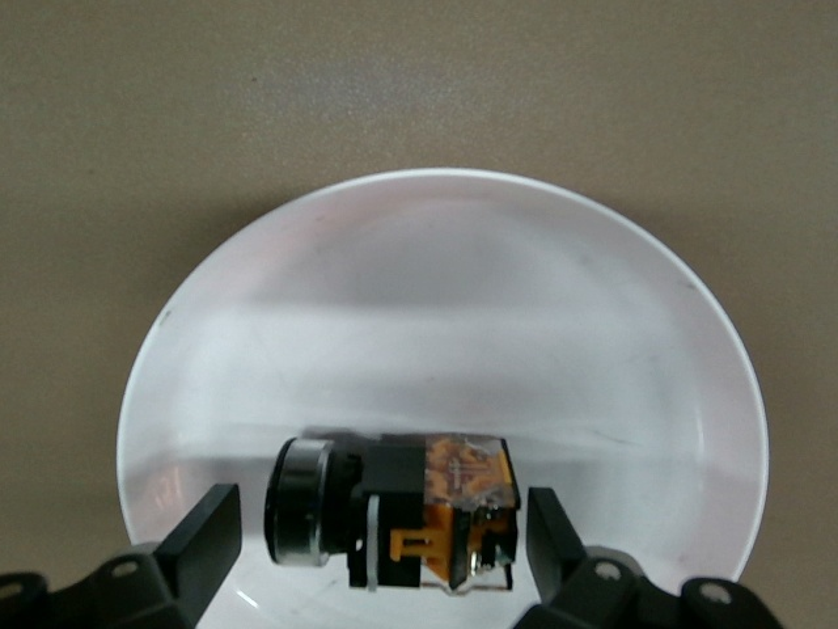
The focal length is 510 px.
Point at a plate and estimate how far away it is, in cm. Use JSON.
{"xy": [437, 300], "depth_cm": 14.7}
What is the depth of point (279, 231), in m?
0.130
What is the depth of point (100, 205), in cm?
14.4
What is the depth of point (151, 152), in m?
0.140
